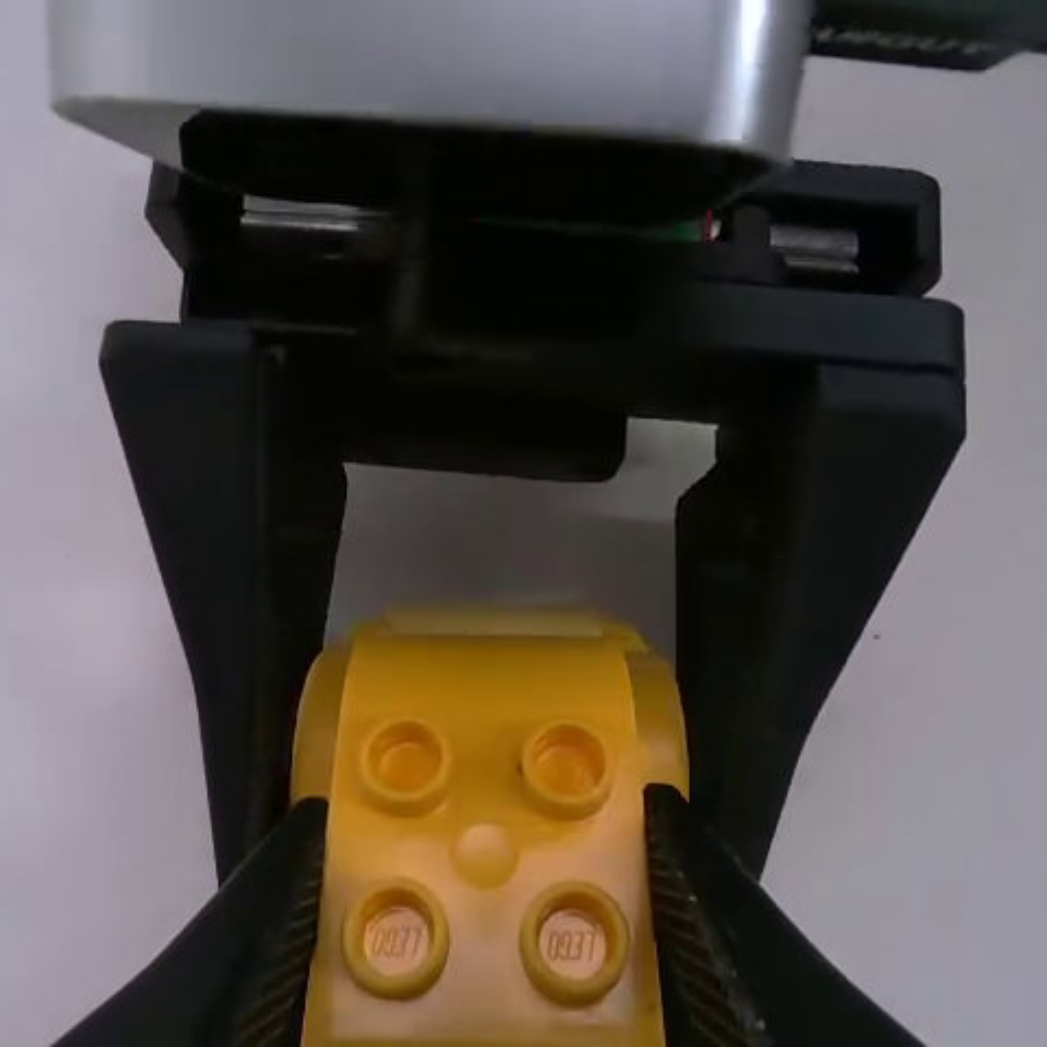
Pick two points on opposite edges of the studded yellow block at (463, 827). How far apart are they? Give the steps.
Actual size ~ 3.1 cm
Endpoints: (328, 827), (642, 827)
Apparent size = 642 - 328 = 314 px
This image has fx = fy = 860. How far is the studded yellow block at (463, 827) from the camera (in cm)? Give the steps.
Depth = focal length * actual size / apparent size = 860 * 3.1 / 314 = 8.5 cm
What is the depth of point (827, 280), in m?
0.107
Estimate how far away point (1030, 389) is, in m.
0.195
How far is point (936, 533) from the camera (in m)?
0.173
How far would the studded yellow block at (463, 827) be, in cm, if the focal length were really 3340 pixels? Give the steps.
Depth = focal length * actual size / apparent size = 3340 * 3.1 / 314 = 33.0 cm
